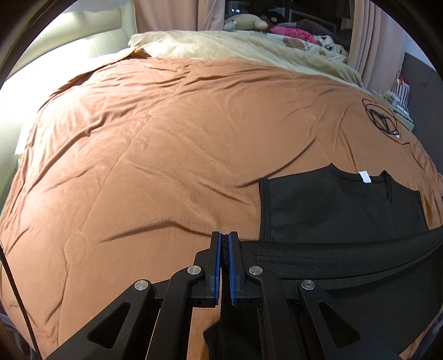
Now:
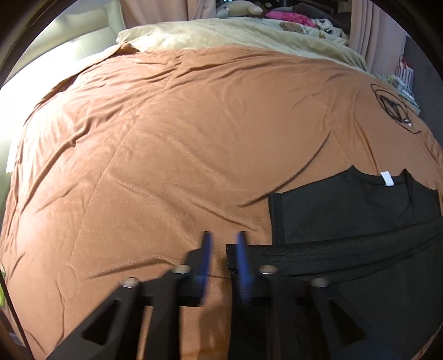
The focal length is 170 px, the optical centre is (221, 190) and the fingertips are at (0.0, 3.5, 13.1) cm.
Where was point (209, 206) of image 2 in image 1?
[212, 185]
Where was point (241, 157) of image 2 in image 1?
[239, 152]
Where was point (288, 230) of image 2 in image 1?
[274, 206]
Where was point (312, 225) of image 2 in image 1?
[295, 204]
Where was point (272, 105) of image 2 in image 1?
[267, 114]
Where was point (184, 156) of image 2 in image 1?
[192, 149]
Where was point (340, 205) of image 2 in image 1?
[318, 191]
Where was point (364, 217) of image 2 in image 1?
[340, 202]
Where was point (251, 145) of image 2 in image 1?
[247, 144]
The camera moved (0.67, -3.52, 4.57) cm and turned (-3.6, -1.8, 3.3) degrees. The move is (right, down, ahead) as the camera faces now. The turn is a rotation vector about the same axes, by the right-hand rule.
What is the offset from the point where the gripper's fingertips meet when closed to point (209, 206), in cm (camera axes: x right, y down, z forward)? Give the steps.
Match in image 1: (212, 185)
Lens distortion: small
With the camera's turn undone = (212, 185) rotated by (3.6, 1.8, -3.3) degrees = (217, 175)
Parallax in y = 175 - 206 = -31 px
Pixels from centre = 175 - 190 = -15 px
Depth = (focal length * move down - pixels from centre * move ahead) / parallax = (170 * (-3.52) - (-15) * 4.57) / (-31) = (-598.4 - (-68.55)) / (-31) = -529.85 / (-31) = 17.1 cm
Right of the camera = (x - centre x) * depth / focal length = (209 - 221) * 17.1 / 170 = -1.2 cm
Down from the camera = (y - centre y) * depth / focal length = (206 - 190) * 17.1 / 170 = 1.6 cm
Offset = (right, down, depth) - fingertips = (-1.2, 1.6, 17.1) - (0.0, 3.5, 13.1) = (-1.2, -1.9, 4.0) cm
Between the fingers? no
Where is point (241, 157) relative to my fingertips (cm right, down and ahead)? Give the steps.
Match in image 1: (239, 152)
Lens distortion: small
With the camera's turn undone = (239, 152) rotated by (3.6, 1.8, -3.3) degrees = (242, 139)
Parallax in y = 139 - 157 = -18 px
Pixels from centre = 139 - 190 = -51 px
Depth = (focal length * move down - pixels from centre * move ahead) / parallax = (170 * (-3.52) - (-51) * 4.57) / (-18) = (-598.4 - (-233.07)) / (-18) = -365.33 / (-18) = 20.3 cm
Right of the camera = (x - centre x) * depth / focal length = (241 - 221) * 20.3 / 170 = 2.4 cm
Down from the camera = (y - centre y) * depth / focal length = (157 - 190) * 20.3 / 170 = -3.9 cm
Offset = (right, down, depth) - fingertips = (2.4, -3.9, 20.3) - (0.0, 3.5, 13.1) = (2.4, -7.4, 7.2) cm
Between the fingers? no
